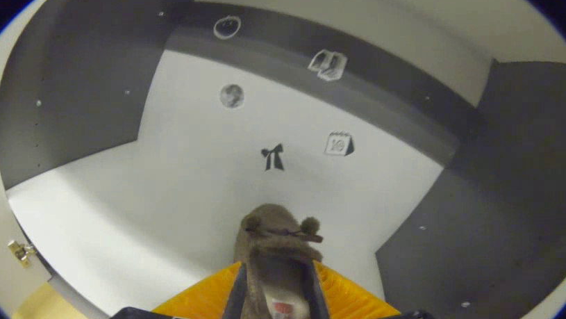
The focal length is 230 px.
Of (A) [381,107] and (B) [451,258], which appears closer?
(B) [451,258]

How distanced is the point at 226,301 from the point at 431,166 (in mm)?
318

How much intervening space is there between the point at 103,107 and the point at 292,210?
1.145 ft

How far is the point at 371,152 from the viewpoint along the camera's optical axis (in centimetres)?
29.1

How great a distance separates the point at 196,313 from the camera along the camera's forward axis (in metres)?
0.071

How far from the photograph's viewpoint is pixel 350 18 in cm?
24.8

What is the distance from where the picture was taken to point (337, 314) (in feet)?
0.244

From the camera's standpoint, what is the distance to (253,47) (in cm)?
28.6

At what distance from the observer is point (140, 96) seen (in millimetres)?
316

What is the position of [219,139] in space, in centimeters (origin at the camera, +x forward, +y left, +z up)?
(33.0, 9.7, 3.6)

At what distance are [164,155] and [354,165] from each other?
1.041ft

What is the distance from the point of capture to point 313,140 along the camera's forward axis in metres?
0.304

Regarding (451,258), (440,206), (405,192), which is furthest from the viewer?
(405,192)

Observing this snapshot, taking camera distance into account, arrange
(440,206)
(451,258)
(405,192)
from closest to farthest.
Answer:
(451,258) → (440,206) → (405,192)

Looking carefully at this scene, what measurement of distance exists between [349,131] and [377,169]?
0.239 feet

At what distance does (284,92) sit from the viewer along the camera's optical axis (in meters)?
0.295

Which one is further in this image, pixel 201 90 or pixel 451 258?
pixel 201 90

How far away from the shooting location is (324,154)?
12.02 inches

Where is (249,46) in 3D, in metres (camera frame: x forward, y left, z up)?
(0.286, 0.048, 0.191)

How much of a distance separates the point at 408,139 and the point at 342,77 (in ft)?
0.432

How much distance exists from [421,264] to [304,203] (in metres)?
0.199

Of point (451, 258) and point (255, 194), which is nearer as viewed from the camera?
point (451, 258)

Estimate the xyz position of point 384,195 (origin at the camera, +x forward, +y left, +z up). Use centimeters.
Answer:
(30.0, -15.0, -5.8)
